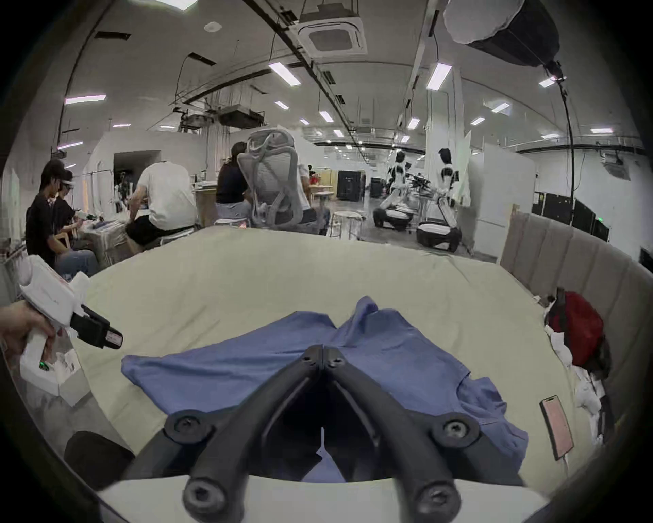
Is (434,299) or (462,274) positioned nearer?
(434,299)

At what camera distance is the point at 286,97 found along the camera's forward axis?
16.984 ft

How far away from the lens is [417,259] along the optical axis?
856 mm

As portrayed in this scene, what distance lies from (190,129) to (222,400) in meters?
8.47

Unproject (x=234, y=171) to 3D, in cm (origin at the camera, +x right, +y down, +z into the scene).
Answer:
(-82.7, -81.0, 149.5)

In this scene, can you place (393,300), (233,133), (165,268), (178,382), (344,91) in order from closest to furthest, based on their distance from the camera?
(178,382), (393,300), (165,268), (344,91), (233,133)

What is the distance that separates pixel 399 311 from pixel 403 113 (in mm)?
7837

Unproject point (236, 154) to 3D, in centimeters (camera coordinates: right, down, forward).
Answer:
(-82.5, -98.9, 148.4)

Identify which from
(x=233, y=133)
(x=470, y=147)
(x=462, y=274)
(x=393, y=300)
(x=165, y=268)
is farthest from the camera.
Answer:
(x=233, y=133)

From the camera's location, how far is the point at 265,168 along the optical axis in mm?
1143

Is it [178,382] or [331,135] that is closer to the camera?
[178,382]

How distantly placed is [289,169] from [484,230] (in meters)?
2.87

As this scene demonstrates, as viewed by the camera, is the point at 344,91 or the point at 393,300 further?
the point at 344,91

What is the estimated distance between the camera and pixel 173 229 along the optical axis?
1176mm

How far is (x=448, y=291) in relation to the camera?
587 millimetres

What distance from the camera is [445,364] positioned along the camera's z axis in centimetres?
28.9

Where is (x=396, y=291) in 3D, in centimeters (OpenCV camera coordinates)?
(22.0, 9.4, 58.0)

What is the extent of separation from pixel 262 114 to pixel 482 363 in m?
8.38

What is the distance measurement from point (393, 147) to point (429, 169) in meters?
2.38

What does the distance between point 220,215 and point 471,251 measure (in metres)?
3.38

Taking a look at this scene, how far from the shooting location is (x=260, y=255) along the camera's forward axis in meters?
0.80

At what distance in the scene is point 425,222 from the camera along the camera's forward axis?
2782 mm

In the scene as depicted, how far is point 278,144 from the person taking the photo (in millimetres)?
1058
